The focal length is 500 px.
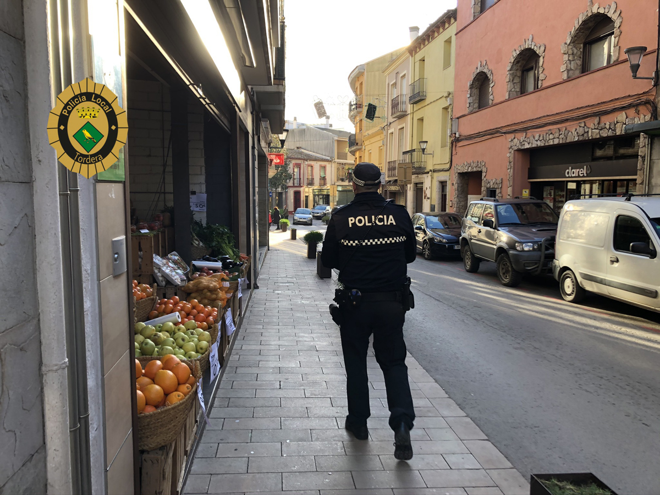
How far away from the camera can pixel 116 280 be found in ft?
7.34

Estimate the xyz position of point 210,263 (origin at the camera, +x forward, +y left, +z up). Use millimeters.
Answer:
(6969, 1655, -218)

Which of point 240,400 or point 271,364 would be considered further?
point 271,364

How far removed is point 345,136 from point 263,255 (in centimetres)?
5780

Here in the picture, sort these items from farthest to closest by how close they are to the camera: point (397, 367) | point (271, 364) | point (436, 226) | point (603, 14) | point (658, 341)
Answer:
1. point (436, 226)
2. point (603, 14)
3. point (658, 341)
4. point (271, 364)
5. point (397, 367)

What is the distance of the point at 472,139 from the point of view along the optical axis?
21031mm

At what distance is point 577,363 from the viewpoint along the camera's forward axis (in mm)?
5973

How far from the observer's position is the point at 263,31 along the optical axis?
6.14 m

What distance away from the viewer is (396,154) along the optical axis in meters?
33.5

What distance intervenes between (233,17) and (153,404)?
4310 mm

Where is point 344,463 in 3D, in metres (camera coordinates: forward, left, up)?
(3.51, -0.10, -1.52)

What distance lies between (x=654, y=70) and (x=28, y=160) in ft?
43.8

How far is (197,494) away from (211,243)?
507 cm

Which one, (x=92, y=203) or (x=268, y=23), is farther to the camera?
(x=268, y=23)

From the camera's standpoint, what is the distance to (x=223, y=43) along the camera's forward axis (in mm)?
5523

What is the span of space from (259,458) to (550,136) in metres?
14.9

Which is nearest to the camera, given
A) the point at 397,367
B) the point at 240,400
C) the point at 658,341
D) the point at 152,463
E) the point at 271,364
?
the point at 152,463

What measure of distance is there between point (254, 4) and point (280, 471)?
4.73m

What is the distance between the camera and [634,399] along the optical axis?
16.1 ft

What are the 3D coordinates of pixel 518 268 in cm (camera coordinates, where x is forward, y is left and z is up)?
(1097, -413, -46)

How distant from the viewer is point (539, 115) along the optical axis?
53.0 ft

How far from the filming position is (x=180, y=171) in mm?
6766

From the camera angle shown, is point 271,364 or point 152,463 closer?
point 152,463
